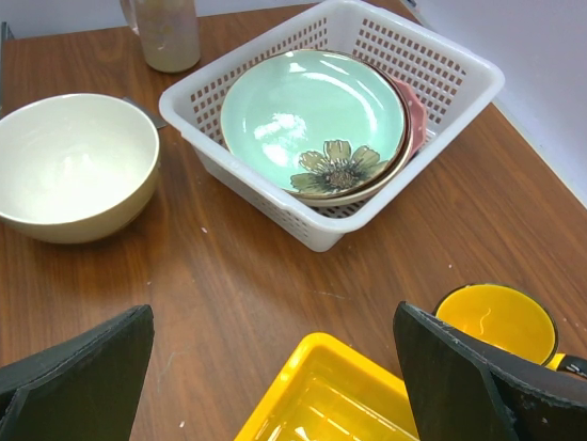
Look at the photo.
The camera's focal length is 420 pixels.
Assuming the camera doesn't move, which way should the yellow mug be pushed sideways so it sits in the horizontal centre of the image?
Left
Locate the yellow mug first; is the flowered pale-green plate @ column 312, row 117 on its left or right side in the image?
Left
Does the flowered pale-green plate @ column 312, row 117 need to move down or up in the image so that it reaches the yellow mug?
Down
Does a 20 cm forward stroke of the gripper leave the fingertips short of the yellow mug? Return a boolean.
False
